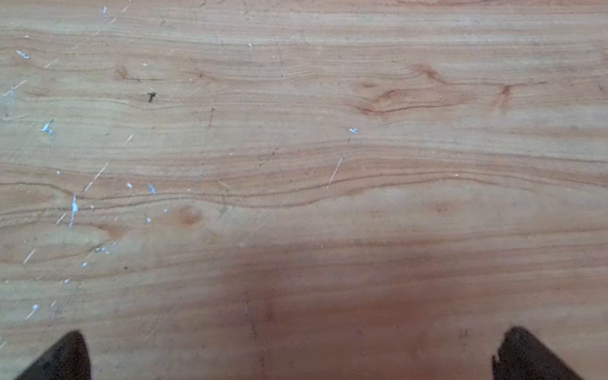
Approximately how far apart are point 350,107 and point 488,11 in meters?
0.118

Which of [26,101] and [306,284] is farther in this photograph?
[26,101]

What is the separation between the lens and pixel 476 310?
6.83 inches

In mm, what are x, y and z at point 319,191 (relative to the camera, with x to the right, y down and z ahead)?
(6, -1, 189)

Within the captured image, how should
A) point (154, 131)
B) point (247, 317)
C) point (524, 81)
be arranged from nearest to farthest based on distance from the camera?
point (247, 317), point (154, 131), point (524, 81)

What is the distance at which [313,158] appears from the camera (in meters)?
0.196

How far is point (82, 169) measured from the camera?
185 millimetres

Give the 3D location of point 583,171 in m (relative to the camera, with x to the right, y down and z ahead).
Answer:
(0.131, -0.010, 0.205)

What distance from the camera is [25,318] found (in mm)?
159

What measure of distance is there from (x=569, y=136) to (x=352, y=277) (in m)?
0.133

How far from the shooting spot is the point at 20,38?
213mm

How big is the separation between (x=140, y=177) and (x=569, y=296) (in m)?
0.180

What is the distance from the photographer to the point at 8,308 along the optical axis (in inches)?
6.29

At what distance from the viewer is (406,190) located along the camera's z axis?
0.193m

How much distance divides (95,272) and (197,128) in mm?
70

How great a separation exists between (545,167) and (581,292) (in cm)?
5.3

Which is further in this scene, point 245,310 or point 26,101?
point 26,101

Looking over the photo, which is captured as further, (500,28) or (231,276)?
(500,28)

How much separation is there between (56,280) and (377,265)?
122mm

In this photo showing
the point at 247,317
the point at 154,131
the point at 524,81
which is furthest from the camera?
the point at 524,81

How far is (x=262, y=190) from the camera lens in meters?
0.187

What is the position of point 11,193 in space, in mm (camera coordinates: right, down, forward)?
(-122, 1, 177)

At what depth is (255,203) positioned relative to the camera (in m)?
0.184
